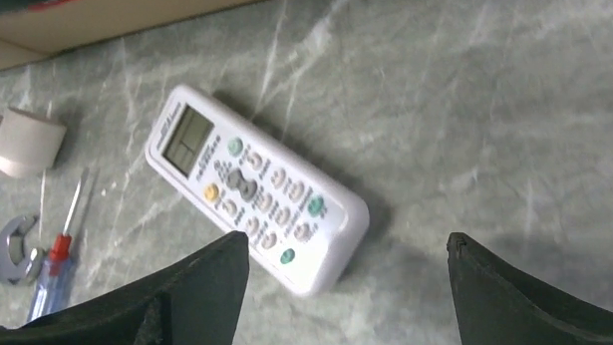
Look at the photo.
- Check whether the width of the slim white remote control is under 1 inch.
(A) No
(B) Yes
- A
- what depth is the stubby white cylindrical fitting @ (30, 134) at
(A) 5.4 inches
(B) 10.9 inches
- B
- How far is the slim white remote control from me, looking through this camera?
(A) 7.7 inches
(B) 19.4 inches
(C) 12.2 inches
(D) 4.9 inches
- A
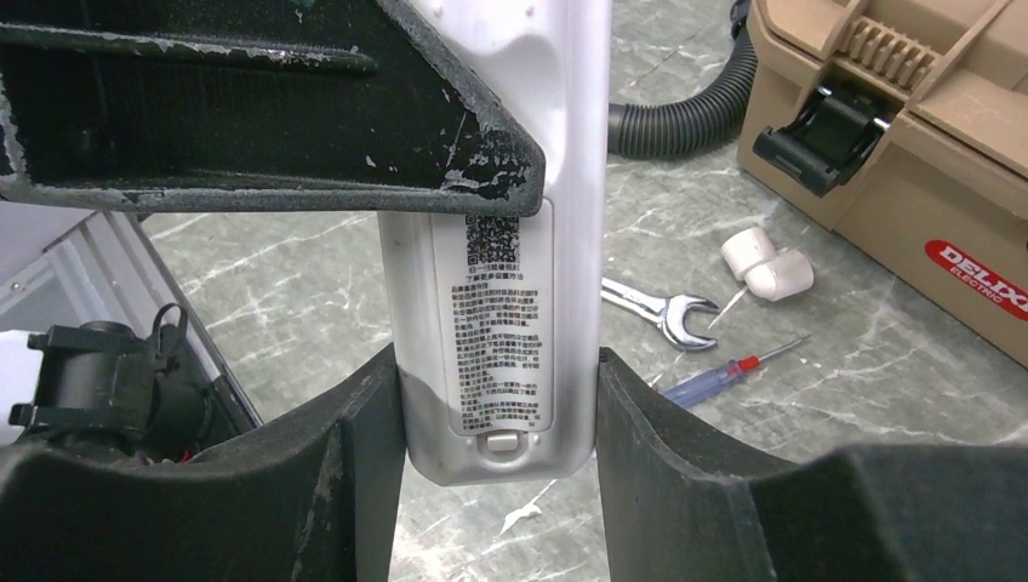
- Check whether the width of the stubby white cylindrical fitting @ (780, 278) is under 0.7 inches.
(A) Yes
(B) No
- B
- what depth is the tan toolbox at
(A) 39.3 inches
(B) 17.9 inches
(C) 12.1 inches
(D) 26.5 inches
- C
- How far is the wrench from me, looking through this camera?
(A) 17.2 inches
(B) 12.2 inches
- A
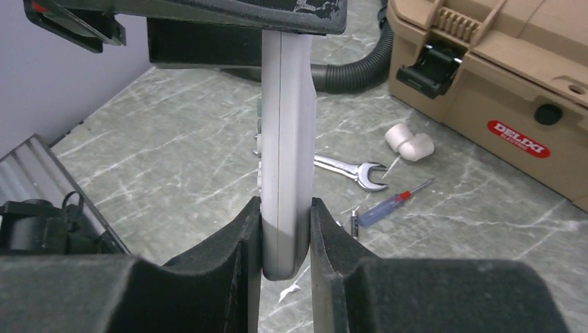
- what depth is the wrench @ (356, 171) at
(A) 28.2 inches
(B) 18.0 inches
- B
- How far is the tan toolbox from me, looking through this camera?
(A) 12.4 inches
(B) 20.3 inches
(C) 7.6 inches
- A
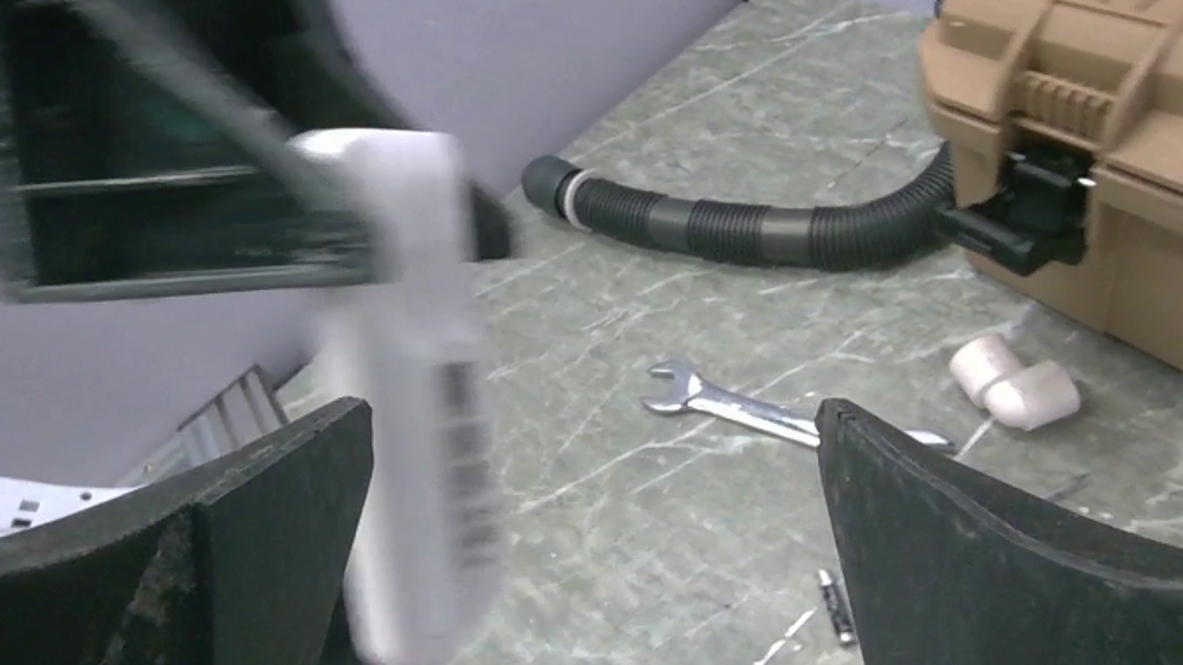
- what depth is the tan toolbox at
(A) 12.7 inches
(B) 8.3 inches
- A
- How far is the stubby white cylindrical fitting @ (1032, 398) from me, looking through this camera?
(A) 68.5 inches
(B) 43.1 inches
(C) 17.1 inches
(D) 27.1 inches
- C
